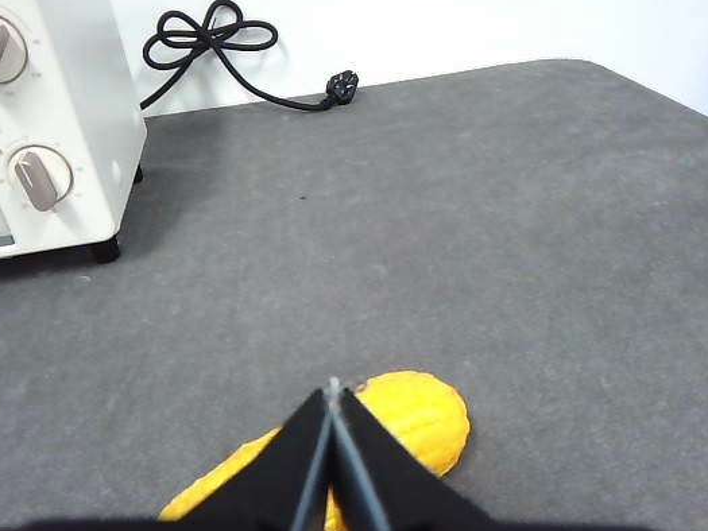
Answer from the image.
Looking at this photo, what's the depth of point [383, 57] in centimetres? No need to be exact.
approximately 76 centimetres

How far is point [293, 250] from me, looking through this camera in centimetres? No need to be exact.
approximately 43 centimetres

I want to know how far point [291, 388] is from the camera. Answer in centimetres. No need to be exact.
approximately 31 centimetres

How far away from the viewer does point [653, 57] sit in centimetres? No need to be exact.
approximately 82 centimetres

